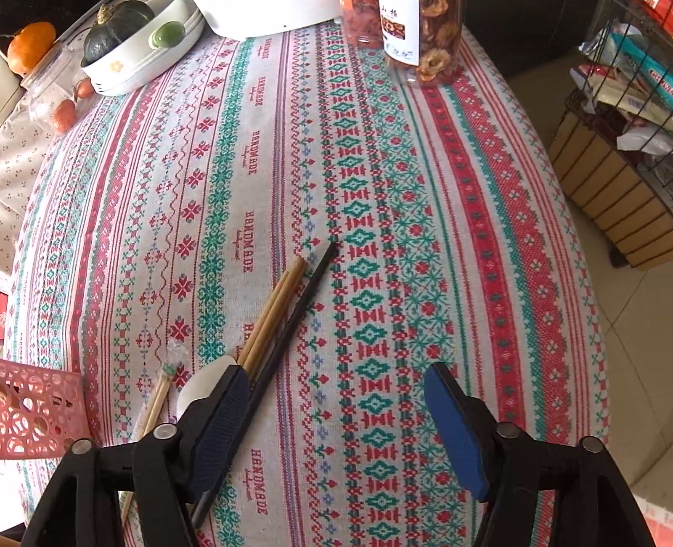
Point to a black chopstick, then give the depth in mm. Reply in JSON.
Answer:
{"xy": [295, 320], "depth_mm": 167}

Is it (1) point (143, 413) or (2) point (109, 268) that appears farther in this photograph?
(2) point (109, 268)

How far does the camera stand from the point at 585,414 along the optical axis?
0.121 metres

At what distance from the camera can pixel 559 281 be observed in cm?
14.3

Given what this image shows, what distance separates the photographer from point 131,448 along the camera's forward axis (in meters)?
0.066

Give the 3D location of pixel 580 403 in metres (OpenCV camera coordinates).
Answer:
(0.135, 0.067, 0.123)

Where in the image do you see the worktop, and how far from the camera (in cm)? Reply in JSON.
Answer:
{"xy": [484, 236], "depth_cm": 16.0}

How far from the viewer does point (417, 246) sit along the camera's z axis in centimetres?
16.7

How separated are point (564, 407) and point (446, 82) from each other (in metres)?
0.241

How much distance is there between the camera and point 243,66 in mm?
241

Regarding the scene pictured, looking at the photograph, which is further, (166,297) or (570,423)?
(166,297)

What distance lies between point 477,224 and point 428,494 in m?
0.151

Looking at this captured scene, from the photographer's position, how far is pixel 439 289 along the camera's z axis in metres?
0.158

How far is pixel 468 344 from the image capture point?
0.482 ft

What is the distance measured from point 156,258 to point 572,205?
0.655 m

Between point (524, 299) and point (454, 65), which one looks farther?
point (454, 65)

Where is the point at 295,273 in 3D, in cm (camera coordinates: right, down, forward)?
(-2.3, -0.5, 17.4)

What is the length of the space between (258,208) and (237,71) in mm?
174

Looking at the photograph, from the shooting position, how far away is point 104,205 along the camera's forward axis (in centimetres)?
22.7
